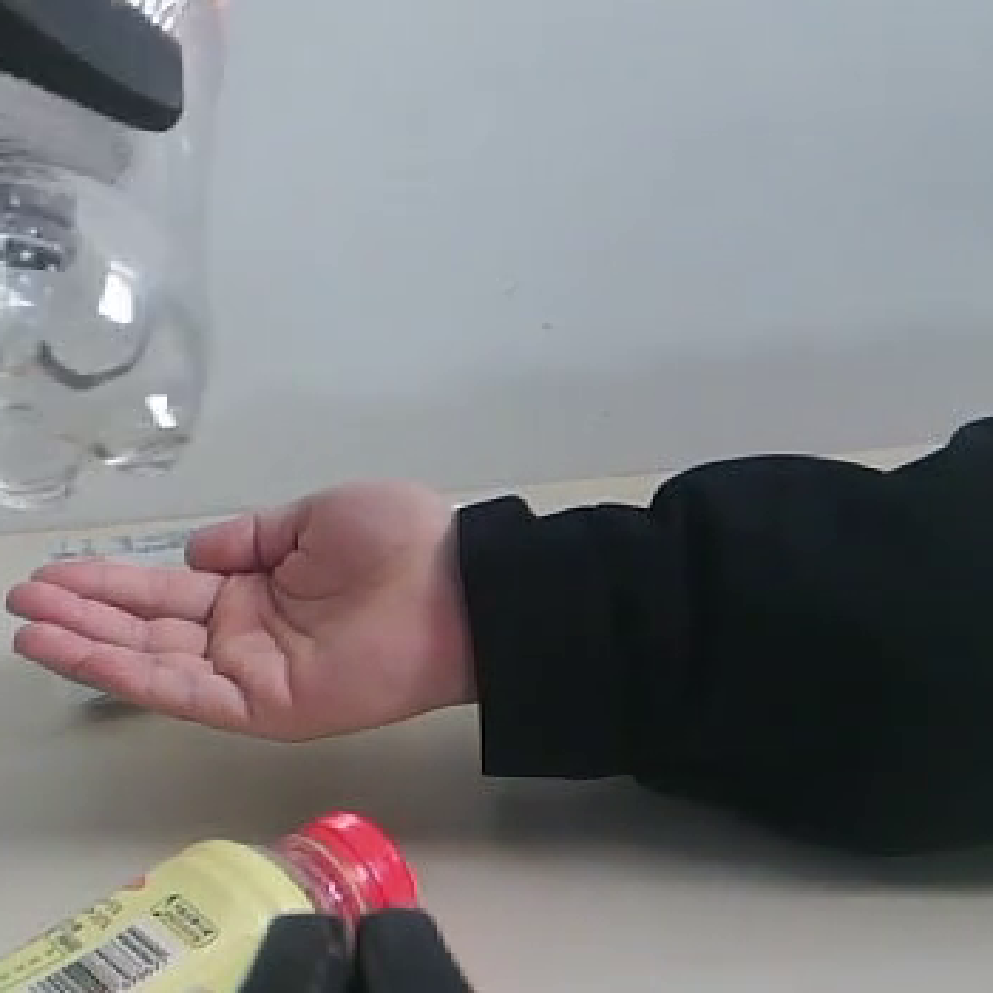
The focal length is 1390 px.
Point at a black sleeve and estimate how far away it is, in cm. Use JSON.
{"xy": [971, 645], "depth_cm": 35.4}
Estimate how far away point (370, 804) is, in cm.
48.0
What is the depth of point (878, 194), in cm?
62.5
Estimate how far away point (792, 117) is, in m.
0.608
